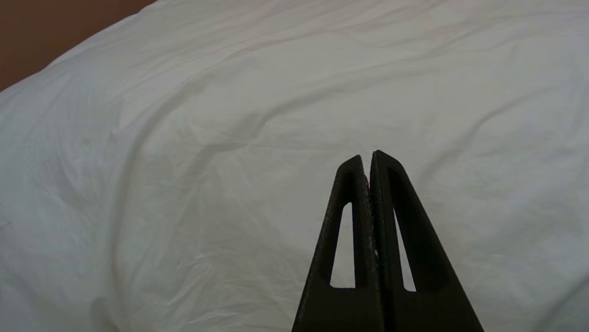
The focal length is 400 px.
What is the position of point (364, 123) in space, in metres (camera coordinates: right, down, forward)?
(0.079, -0.047, 0.437)

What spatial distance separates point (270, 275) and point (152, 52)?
0.377 m

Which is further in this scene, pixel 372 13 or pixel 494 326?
pixel 372 13

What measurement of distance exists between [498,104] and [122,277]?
1.635 feet

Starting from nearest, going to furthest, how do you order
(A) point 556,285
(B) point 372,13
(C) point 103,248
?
(A) point 556,285, (C) point 103,248, (B) point 372,13

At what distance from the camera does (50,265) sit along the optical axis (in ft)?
1.739

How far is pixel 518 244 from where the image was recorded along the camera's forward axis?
386 millimetres

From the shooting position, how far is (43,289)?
1.771ft

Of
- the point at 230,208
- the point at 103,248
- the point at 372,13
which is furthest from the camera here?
the point at 372,13

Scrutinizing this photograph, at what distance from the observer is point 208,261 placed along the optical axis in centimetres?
51.2

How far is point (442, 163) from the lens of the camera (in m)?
0.409

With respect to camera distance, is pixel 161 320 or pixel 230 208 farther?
pixel 161 320

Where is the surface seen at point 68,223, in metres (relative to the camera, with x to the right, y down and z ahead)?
(-0.280, 0.072, 0.521)

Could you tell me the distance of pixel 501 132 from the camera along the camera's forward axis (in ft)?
1.322

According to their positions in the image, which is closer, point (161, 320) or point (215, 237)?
point (215, 237)

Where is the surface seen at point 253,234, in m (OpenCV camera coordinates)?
(-0.046, 0.079, 0.464)

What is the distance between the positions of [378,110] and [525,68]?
0.573 feet

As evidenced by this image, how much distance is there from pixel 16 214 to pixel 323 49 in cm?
45.0

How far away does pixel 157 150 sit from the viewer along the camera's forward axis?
488 mm

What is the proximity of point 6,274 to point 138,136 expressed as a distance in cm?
27.3

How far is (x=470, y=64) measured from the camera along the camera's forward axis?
446 mm

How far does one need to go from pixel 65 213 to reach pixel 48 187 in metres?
0.042

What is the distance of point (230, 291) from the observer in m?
0.518
